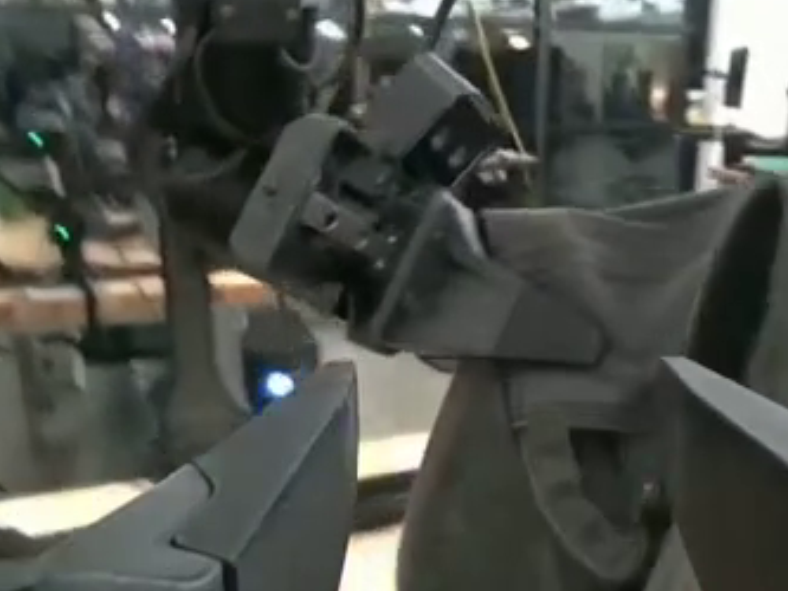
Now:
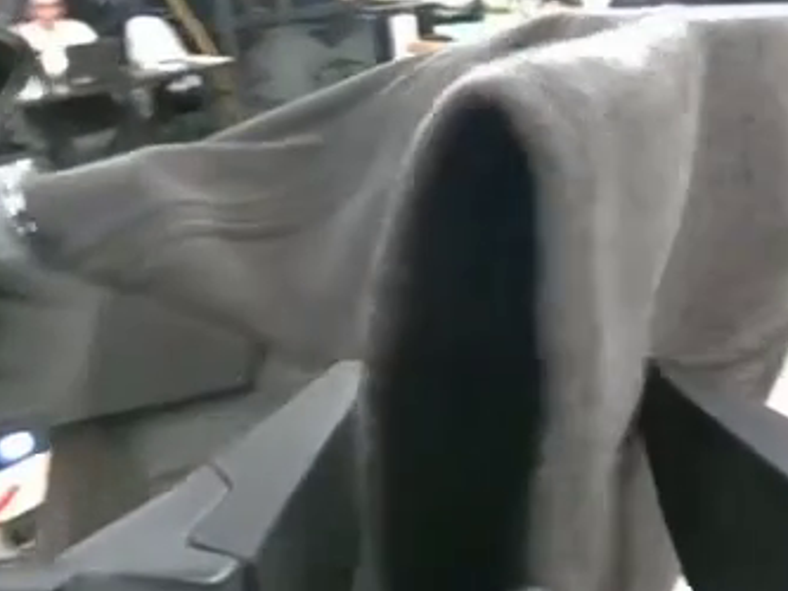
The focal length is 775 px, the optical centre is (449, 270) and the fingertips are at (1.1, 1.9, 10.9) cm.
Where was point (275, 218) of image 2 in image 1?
[630, 270]
